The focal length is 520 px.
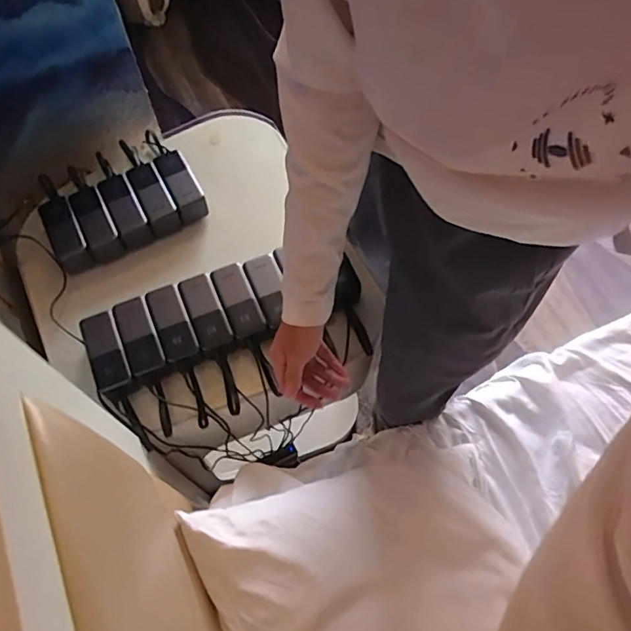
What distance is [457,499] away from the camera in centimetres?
71.4

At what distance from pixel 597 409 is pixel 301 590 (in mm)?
549

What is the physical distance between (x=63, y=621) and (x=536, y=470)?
67.3cm

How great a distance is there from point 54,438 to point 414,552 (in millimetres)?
457

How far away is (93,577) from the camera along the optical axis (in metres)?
0.388

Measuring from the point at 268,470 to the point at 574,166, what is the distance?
67.7cm

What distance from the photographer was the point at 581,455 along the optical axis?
0.782 metres

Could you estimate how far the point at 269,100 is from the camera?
1.698 metres

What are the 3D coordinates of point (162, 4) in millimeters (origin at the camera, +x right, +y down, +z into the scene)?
(-496, -995, 1721)

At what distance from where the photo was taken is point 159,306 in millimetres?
776

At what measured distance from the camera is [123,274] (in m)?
0.905

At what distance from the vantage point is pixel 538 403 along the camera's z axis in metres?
0.819

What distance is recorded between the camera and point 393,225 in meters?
0.585

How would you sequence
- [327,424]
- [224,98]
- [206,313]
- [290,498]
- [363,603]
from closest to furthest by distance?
[363,603] → [290,498] → [206,313] → [327,424] → [224,98]

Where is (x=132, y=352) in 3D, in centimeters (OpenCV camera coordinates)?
(-27.3, 5.7, 75.4)

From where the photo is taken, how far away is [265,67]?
1750 millimetres

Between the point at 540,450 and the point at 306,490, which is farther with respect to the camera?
the point at 540,450

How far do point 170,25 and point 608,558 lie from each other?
1.969 meters

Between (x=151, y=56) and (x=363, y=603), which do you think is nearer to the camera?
(x=363, y=603)

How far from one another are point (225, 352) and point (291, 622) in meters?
0.379

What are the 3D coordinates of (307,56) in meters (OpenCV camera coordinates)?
(-0.008, -0.207, 0.435)

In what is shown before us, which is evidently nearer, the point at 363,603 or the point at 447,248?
the point at 447,248

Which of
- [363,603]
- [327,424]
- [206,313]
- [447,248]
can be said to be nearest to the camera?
[447,248]
